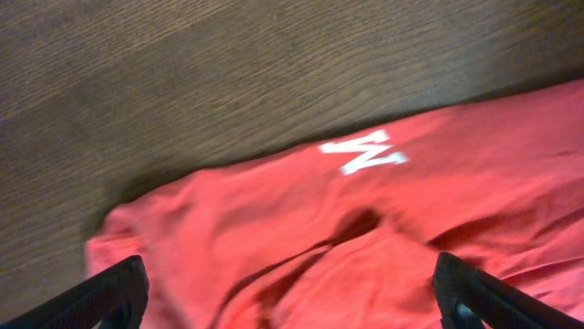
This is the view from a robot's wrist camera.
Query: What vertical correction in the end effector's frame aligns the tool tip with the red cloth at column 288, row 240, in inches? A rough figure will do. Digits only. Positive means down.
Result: 3
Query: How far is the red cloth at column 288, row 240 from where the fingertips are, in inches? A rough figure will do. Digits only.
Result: 5
